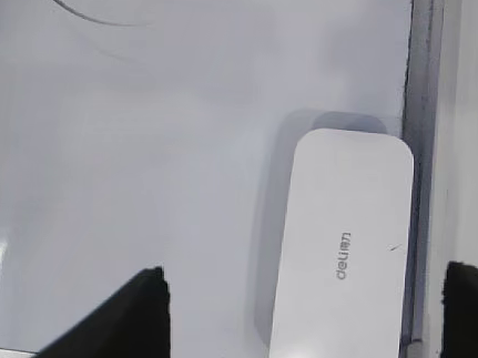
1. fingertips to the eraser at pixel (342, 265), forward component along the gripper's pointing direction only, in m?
0.122 m
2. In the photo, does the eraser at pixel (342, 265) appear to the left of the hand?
No
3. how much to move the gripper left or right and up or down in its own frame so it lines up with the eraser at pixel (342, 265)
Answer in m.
Right: 0.021 m, down: 0.069 m
